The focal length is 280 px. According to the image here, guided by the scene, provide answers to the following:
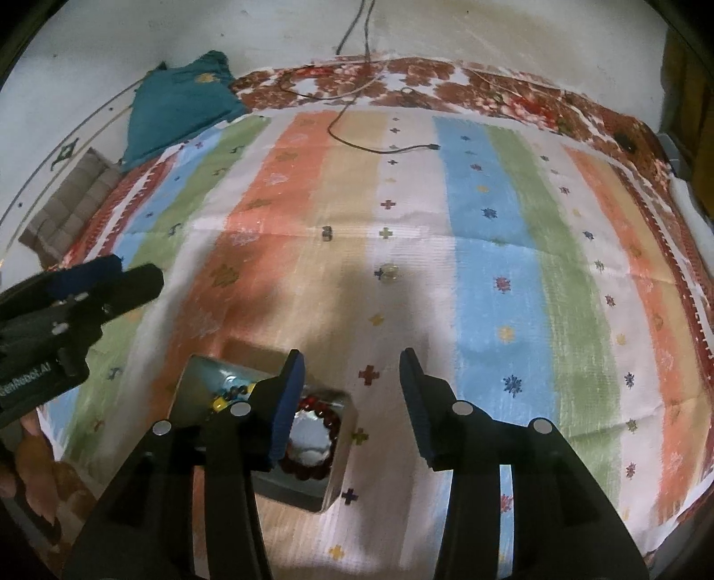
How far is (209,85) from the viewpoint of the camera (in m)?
0.604

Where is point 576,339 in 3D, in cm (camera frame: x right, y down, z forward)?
(25.6, 5.5, 23.9)

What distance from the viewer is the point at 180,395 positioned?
7.22 inches

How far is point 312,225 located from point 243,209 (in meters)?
0.122

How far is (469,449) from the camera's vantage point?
0.061 m

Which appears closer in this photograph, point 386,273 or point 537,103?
point 386,273

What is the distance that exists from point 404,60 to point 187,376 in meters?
0.972

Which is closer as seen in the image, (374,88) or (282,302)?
(282,302)

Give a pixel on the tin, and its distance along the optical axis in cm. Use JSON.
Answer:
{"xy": [338, 455], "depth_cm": 16.8}

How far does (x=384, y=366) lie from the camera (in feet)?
0.818

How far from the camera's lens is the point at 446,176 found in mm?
389

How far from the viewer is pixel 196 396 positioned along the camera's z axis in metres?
0.202

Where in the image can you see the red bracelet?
[318,446]

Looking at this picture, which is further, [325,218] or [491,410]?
[325,218]

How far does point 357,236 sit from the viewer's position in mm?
335

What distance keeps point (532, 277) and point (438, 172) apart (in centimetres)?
22.2

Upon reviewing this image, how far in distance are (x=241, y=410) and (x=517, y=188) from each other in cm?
47.3

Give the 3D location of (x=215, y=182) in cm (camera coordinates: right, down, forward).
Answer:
(-26.0, -20.4, 43.3)

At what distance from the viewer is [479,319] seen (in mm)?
264
